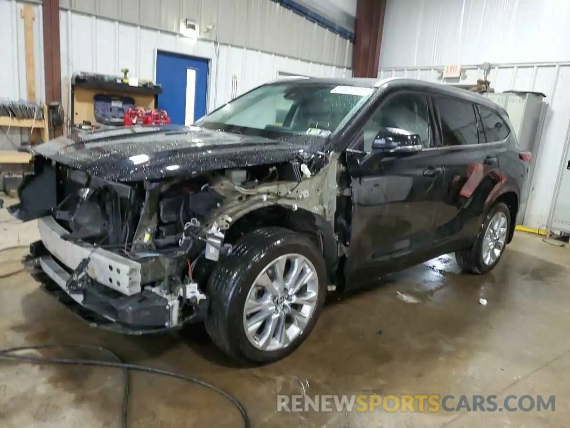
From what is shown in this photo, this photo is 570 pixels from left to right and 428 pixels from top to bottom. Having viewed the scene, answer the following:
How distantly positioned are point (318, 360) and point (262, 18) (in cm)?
689

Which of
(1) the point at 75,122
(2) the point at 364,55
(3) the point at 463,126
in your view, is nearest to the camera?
(3) the point at 463,126

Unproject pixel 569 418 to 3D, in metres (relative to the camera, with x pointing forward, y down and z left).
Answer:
(2.35, 1.04, -1.45)

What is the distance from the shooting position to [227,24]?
25.1 ft

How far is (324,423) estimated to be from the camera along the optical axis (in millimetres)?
2162

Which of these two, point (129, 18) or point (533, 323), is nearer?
point (533, 323)

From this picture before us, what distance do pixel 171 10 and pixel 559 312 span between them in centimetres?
639

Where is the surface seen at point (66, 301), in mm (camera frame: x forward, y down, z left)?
(2336, 440, 1105)

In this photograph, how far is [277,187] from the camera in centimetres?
244

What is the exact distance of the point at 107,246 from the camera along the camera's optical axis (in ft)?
7.29

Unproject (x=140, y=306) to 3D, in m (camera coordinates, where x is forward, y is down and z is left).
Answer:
(2.02, 0.40, 0.63)

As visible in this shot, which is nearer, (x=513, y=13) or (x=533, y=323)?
(x=533, y=323)

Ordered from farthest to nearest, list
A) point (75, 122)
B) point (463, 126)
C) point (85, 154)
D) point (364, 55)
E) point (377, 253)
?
point (364, 55) → point (75, 122) → point (463, 126) → point (377, 253) → point (85, 154)

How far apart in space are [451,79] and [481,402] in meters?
6.84

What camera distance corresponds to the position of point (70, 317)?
2.94 m

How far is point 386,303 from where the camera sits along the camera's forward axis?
3561 mm

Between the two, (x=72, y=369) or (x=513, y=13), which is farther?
(x=513, y=13)

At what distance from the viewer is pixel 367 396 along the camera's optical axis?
94.0 inches

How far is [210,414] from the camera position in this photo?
7.00 feet

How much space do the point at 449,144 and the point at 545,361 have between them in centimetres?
158

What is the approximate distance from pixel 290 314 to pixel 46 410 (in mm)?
1254

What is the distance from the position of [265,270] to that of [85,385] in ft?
3.44

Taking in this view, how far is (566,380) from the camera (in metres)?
2.71
